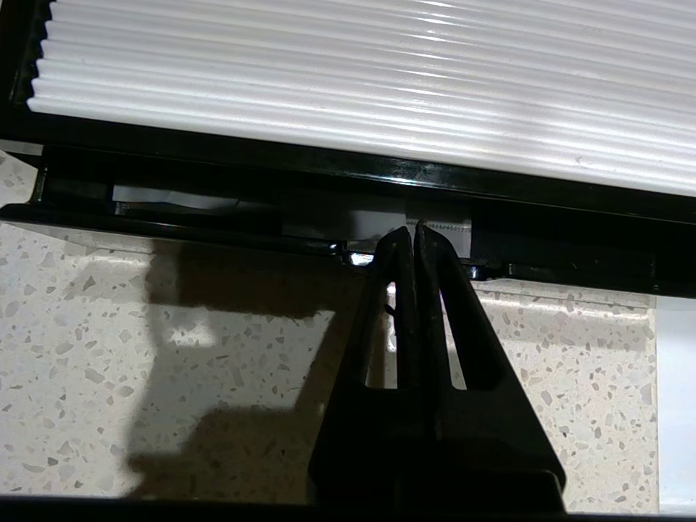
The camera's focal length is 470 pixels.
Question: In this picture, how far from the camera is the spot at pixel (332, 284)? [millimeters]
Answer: ~174mm

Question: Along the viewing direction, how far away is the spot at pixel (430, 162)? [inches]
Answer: ~4.5in

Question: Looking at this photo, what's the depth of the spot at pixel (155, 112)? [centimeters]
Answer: ~11.3cm

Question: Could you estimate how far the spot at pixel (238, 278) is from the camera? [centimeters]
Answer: ~17.3cm

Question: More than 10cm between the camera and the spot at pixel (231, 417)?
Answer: yes

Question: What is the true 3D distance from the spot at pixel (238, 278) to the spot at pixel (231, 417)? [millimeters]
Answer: ~49mm

